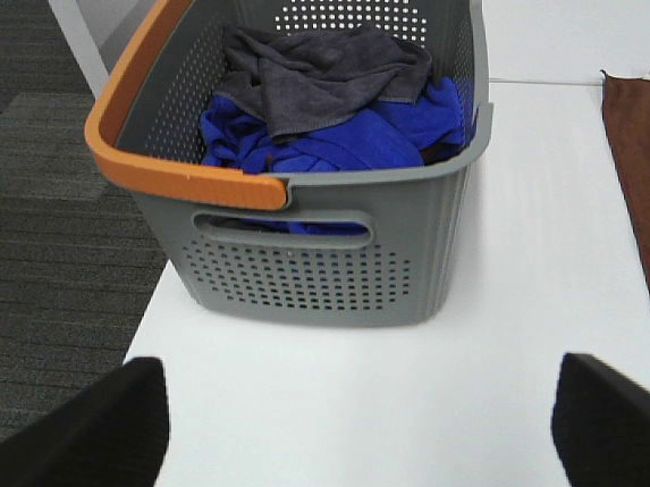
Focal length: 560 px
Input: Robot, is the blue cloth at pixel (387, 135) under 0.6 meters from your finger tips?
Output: Yes
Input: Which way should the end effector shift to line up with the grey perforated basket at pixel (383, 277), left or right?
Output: Right
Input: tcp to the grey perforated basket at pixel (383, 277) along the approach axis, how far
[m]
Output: 0.277 meters
